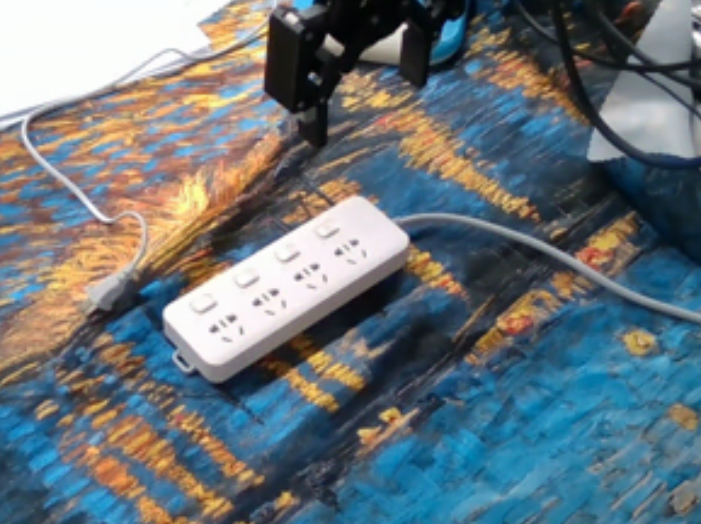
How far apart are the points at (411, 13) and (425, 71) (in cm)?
6.7
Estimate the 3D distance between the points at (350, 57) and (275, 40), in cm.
4.9
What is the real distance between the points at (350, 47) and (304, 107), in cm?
5.0
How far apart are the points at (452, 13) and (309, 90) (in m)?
0.117
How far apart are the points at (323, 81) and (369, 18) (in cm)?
4.7
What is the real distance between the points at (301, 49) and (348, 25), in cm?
3.7
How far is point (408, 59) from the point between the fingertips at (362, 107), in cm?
4.6
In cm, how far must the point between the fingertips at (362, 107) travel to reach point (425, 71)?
4.9
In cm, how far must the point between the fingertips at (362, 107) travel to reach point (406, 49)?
4.9
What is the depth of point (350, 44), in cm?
66.4
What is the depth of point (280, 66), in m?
0.672
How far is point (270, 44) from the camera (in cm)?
65.7
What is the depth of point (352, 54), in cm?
67.1
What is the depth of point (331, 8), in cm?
64.5
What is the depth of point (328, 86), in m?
0.682
